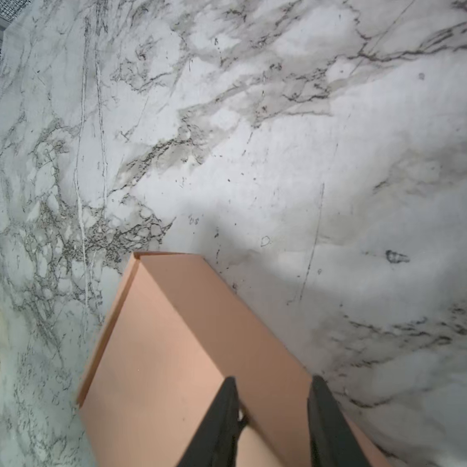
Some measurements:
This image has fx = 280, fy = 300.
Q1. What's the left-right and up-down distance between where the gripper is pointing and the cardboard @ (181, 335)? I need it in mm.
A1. 38 mm to the left; 6 mm up

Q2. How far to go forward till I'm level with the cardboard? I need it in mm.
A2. 20 mm

